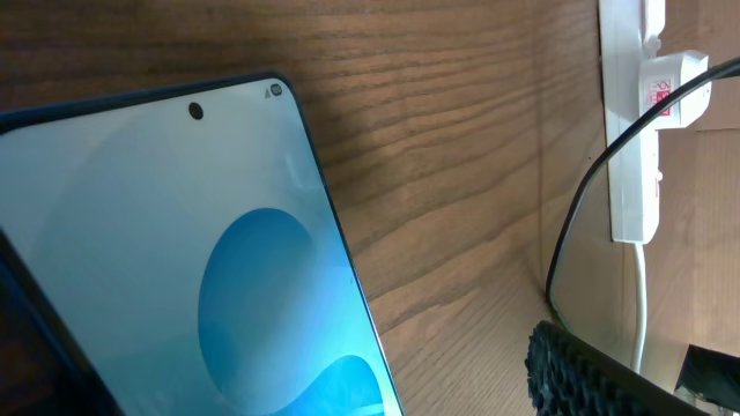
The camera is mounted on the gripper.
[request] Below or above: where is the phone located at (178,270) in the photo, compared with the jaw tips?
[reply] The phone located at (178,270) appears above the jaw tips in the photo.
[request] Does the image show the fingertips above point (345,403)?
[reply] Yes.
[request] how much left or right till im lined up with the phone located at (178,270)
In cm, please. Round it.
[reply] About 5 cm left.
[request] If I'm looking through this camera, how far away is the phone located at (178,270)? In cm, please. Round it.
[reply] About 9 cm.
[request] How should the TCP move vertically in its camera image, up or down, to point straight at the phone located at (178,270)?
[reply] Up.
